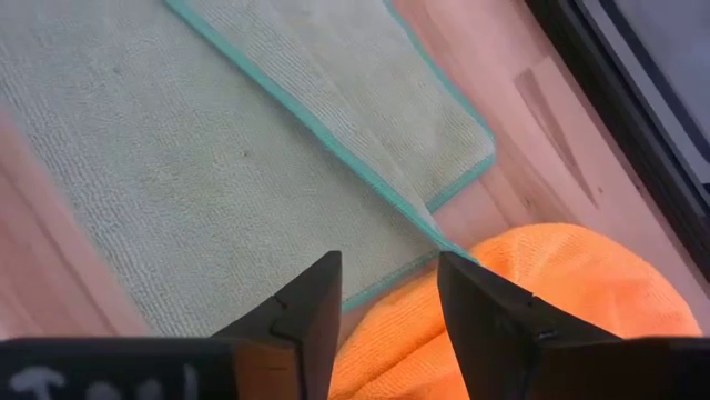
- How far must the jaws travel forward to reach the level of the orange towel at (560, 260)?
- 3.5 in
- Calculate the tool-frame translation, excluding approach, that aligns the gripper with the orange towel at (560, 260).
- right 4.3 in, down 2.0 in
